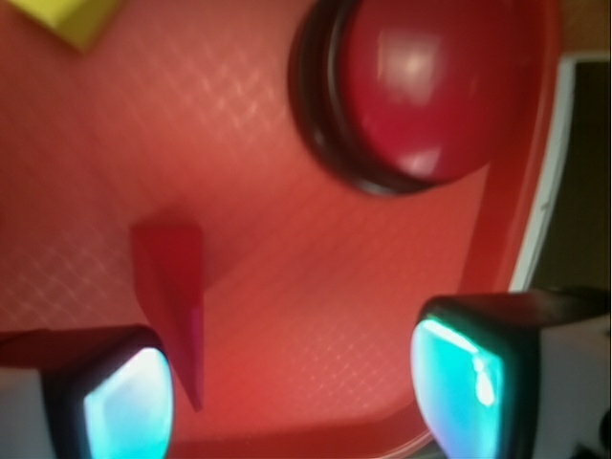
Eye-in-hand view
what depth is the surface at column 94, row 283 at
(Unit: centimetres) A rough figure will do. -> About 11 centimetres
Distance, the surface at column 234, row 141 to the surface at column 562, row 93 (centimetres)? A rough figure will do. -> About 16 centimetres
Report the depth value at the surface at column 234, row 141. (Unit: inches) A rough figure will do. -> About 4 inches
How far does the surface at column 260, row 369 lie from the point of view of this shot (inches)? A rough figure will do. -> About 5 inches
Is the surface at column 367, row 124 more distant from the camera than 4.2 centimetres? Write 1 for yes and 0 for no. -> 1
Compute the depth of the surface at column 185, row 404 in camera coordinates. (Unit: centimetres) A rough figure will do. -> About 13 centimetres
